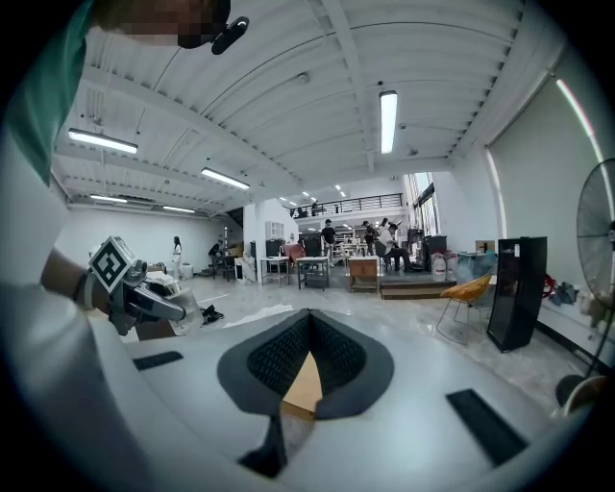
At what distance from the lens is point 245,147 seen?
224.7cm

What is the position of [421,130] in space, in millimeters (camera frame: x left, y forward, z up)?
(-1974, 1807, 1893)

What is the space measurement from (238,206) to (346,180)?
407.2cm

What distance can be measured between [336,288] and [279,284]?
1764mm

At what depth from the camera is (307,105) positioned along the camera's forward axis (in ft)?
5.086

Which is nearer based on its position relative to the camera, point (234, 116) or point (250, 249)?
point (234, 116)

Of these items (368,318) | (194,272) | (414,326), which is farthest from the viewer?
(194,272)

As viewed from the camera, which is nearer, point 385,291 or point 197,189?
point 385,291

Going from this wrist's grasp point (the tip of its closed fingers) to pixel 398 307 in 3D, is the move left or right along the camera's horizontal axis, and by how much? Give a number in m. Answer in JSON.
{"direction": "right", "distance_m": 1.568}

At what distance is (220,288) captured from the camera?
12.594 feet

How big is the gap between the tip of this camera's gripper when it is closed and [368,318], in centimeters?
238.7

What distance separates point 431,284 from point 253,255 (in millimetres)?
5406

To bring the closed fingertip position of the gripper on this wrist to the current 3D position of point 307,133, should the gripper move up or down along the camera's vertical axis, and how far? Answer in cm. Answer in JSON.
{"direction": "up", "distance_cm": 182.1}

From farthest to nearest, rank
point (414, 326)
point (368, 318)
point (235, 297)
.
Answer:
1. point (235, 297)
2. point (368, 318)
3. point (414, 326)

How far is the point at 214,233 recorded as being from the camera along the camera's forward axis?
631.1cm

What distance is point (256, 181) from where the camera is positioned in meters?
3.865

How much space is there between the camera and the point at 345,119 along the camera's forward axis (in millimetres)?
1830

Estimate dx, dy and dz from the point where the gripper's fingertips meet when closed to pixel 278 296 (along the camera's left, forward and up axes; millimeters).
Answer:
(752, 3156, -1374)

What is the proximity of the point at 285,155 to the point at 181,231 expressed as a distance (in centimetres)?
574.6

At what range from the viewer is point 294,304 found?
108.86 inches

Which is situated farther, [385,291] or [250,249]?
[250,249]

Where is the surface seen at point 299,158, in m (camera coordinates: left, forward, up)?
(0.231, 2.928, 1.734)

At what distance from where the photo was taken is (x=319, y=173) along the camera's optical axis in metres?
3.730

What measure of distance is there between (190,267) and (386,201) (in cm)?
923.2

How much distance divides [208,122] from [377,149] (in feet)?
9.743

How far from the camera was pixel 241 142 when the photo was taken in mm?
2140

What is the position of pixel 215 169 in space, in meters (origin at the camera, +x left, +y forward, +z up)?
(2.277, 2.938, 1.632)
